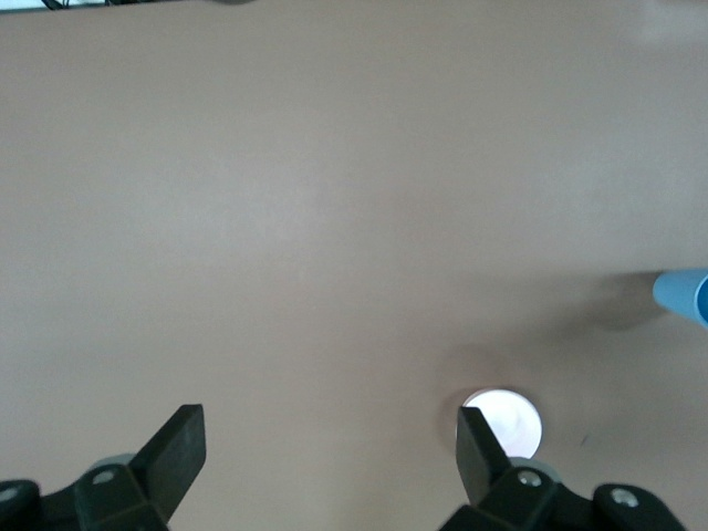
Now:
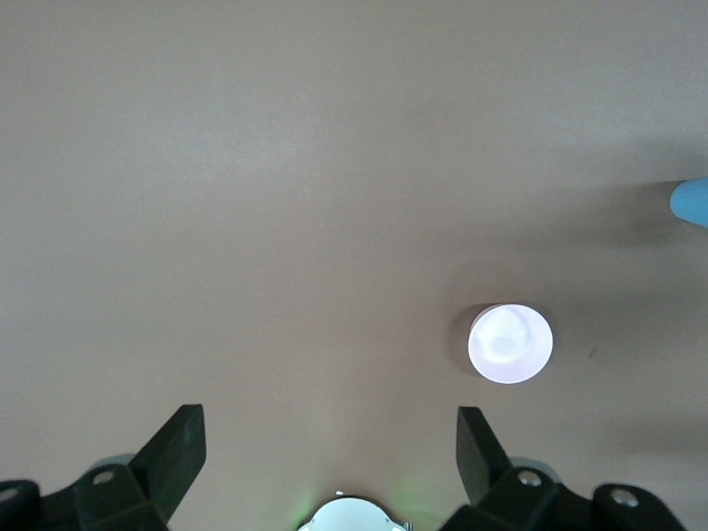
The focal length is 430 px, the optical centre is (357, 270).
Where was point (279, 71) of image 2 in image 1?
[278, 166]
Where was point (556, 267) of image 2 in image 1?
[544, 352]
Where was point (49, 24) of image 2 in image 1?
[76, 125]
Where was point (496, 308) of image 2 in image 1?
[484, 392]
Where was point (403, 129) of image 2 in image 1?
[392, 220]
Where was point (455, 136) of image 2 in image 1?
[441, 227]
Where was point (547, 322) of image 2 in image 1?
[535, 408]
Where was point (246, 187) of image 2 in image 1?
[244, 271]
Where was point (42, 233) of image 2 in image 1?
[52, 310]
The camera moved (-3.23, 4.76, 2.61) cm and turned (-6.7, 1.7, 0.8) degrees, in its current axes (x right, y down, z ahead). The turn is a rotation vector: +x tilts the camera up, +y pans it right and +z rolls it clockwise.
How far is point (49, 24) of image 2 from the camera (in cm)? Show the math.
Same point in image 1: (76, 125)
Lens distortion: small
With the camera's turn undone = (76, 125) rotated by (6.7, -1.7, -0.8) degrees = (41, 67)
Parallax in y = 67 - 24 = 43 px
Pixels from centre = 67 - 270 = -203 px
Depth = (focal length * move down - pixels from centre * move ahead) / parallax = (430 * 4.76 - (-203) * 2.61) / 43 = (2046.8 - (-529.83)) / 43 = 2576.63 / 43 = 59.9 cm
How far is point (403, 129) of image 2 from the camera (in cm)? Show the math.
Same point in image 1: (392, 220)
Lens distortion: small
With the camera's turn undone = (392, 220) rotated by (6.7, -1.7, -0.8) degrees = (379, 168)
Parallax in y = 168 - 129 = 39 px
Pixels from centre = 168 - 270 = -102 px
Depth = (focal length * move down - pixels from centre * move ahead) / parallax = (430 * 4.76 - (-102) * 2.61) / 39 = (2046.8 - (-266.22)) / 39 = 2313.02 / 39 = 59.3 cm
